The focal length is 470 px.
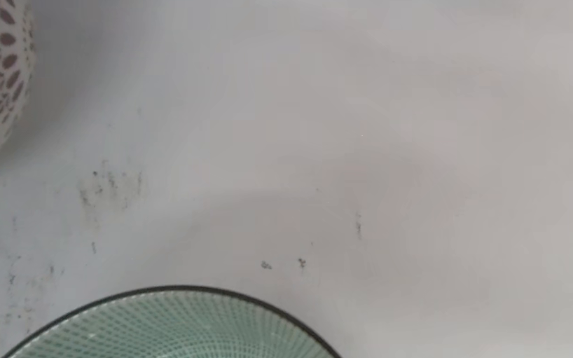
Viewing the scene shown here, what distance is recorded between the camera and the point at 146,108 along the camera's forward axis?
0.680ft

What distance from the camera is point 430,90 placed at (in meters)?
0.191

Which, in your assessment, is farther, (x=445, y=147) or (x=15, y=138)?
(x=15, y=138)

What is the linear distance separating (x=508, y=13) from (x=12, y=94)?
17.7 cm

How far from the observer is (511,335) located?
0.167 meters

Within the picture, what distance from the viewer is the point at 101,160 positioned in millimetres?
206

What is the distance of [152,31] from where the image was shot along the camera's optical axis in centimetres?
21.3

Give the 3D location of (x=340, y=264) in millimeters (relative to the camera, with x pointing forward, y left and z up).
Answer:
(184, -22, -31)

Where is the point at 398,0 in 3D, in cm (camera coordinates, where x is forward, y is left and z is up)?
(20.0, -4.8, 7.1)

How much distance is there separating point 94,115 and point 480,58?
153 millimetres

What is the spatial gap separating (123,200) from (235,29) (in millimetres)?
75

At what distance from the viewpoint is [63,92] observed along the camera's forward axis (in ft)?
0.699

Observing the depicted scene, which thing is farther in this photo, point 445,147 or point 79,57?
point 79,57

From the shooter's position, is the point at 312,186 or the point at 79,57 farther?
the point at 79,57

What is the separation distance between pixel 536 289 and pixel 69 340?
0.510ft

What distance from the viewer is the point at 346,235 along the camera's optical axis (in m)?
0.186

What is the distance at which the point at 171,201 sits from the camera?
0.653 feet

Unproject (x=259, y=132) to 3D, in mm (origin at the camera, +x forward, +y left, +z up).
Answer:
(199, 8, 17)

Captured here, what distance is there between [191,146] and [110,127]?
0.030 m

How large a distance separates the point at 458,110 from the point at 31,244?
166 millimetres

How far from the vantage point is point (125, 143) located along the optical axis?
0.675 feet
